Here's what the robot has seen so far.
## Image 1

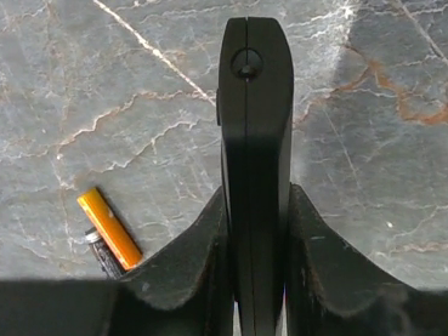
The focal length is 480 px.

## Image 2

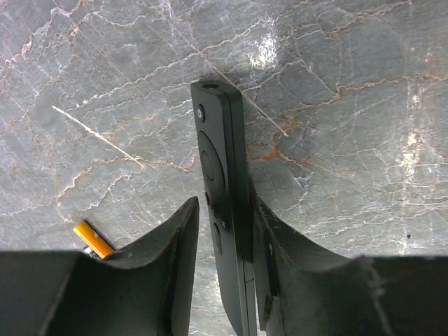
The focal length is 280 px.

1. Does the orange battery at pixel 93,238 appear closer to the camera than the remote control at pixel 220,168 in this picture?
no
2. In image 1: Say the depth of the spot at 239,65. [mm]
~85 millimetres
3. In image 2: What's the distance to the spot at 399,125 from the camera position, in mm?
~109 millimetres
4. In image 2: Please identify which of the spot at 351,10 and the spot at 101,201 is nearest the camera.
the spot at 351,10
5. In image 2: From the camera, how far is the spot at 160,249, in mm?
~82 millimetres
